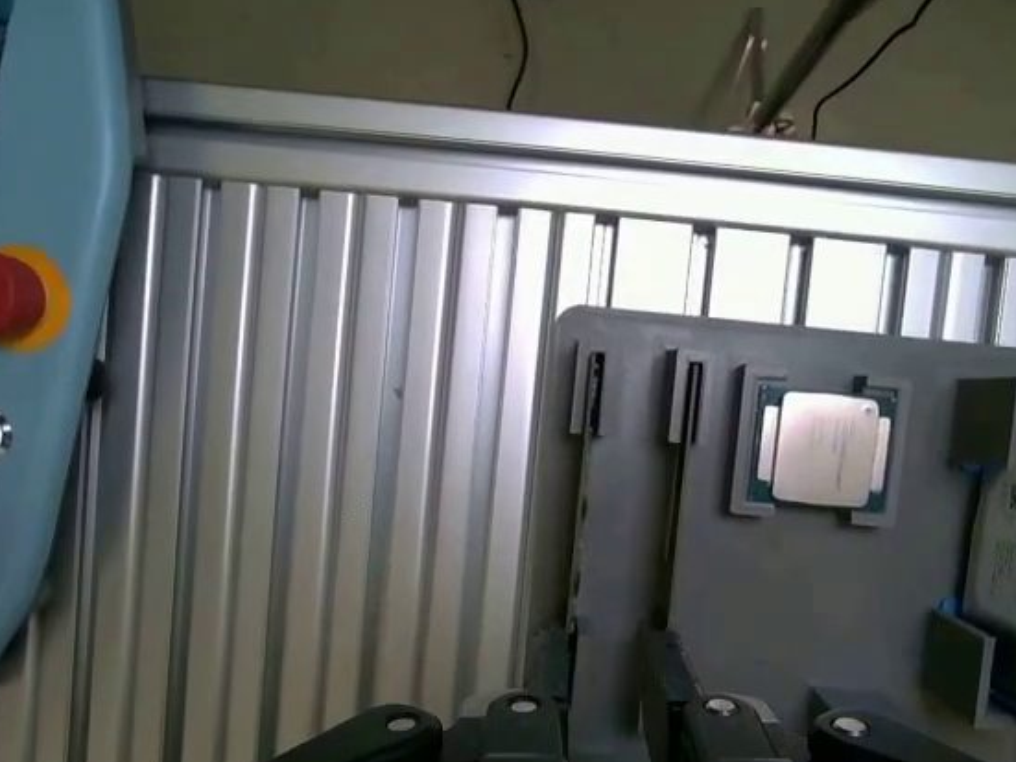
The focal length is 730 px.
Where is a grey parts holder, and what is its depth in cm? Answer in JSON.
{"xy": [791, 602], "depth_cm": 29.1}
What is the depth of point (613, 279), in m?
0.295
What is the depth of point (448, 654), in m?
0.301
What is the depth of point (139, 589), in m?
0.300
